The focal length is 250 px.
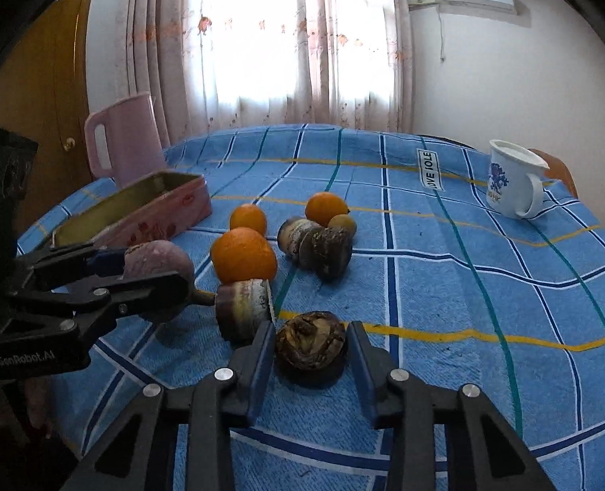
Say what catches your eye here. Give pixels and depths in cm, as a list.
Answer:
- pink jug (122, 143): 40.2 cm
- dark brown round fruit (310, 349): 10.7 cm

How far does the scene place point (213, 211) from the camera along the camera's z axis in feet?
0.938

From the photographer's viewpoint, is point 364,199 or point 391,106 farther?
point 391,106

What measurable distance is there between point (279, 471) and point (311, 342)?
0.065m

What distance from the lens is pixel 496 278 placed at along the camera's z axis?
15.8 centimetres

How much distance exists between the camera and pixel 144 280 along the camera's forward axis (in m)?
0.101

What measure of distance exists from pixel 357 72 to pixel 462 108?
3.577 feet

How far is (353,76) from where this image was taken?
147.7cm

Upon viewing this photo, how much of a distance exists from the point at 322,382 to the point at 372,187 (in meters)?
0.269

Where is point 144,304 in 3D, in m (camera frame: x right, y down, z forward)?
(-0.076, 0.027, 0.097)

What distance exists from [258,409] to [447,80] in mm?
2674

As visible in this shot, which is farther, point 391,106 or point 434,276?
point 391,106

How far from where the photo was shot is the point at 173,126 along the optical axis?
0.955 metres

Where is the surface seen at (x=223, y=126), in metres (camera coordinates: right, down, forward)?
(-0.404, -0.612, 1.107)

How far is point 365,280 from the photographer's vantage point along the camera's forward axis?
0.561ft

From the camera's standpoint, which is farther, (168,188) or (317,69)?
(317,69)

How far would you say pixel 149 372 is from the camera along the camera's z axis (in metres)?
0.111

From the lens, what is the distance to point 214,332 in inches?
5.45
